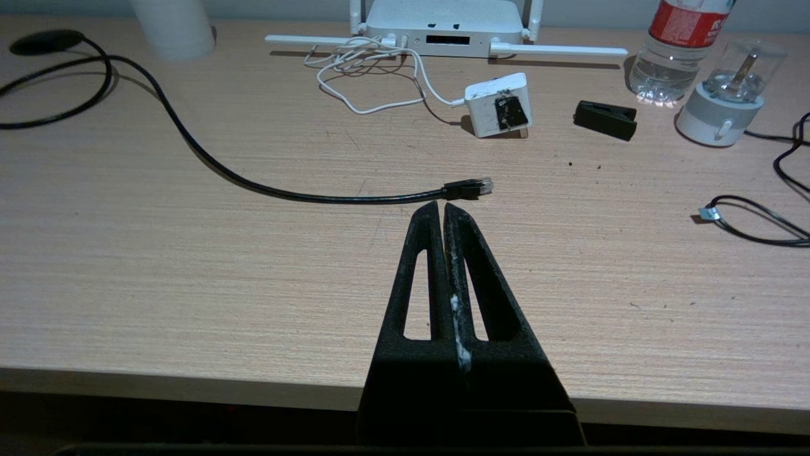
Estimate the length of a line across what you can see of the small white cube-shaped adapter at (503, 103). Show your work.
True size: about 6.1 cm
Edge pixels: (469, 112), (528, 98)
Size in the image = sqrt((528 - 469)^2 + (112 - 98)^2) = 61 px
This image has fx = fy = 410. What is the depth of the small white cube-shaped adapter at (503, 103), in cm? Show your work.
Depth = focal length * true size / size in the image = 410 * 6.1 / 61 = 41.0 cm
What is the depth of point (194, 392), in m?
0.28
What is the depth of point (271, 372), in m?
0.26
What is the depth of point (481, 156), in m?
0.44
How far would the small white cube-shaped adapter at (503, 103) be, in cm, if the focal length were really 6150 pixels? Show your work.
Depth = focal length * true size / size in the image = 6150 * 6.1 / 61 = 615.0 cm
